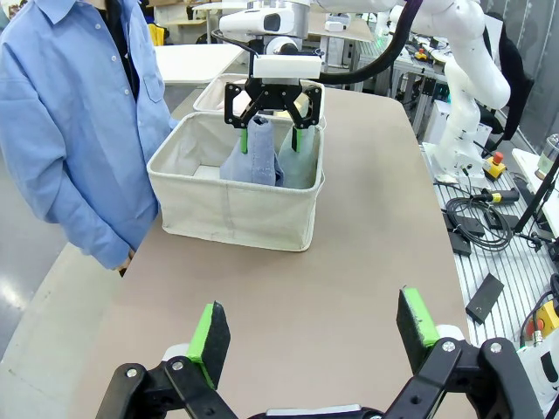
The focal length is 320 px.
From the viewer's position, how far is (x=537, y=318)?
54.5 centimetres

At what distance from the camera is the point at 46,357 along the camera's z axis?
1.101 metres

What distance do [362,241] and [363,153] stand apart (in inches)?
11.94

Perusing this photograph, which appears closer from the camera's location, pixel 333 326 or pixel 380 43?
pixel 333 326

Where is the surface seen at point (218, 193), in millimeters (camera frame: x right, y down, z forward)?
(-90, -30, 479)

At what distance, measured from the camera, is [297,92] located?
41.6 cm

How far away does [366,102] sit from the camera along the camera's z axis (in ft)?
3.370

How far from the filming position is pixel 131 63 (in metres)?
0.577

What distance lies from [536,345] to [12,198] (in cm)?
305.5

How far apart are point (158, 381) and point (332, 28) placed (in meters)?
2.591

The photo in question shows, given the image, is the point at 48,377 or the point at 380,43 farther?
the point at 380,43

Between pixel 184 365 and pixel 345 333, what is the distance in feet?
1.310

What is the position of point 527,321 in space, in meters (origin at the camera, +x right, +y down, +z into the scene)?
(0.610, 0.266, 0.564)

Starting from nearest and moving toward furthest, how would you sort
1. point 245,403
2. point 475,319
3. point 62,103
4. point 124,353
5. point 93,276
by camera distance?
point 245,403 < point 124,353 < point 62,103 < point 475,319 < point 93,276

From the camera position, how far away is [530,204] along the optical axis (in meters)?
0.650

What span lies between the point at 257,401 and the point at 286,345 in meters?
0.094

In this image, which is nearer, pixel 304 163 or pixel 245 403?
pixel 245 403

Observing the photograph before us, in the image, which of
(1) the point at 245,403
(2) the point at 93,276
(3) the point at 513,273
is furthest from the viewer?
(2) the point at 93,276

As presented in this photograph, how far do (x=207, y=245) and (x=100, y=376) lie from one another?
0.951ft

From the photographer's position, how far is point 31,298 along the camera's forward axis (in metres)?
1.325

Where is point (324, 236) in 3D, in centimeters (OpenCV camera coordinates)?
(8.7, 4.5, 58.1)

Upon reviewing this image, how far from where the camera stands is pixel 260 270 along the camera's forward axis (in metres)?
0.522

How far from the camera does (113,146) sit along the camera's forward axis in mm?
595
